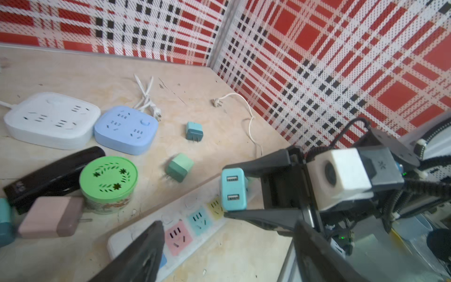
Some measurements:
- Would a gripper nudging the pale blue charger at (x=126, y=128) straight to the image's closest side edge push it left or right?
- left
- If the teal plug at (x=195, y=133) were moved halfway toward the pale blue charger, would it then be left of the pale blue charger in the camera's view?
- no
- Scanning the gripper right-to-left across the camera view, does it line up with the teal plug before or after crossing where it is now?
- after
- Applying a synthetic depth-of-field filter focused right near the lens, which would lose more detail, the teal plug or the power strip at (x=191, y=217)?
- the teal plug
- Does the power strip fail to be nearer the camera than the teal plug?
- no
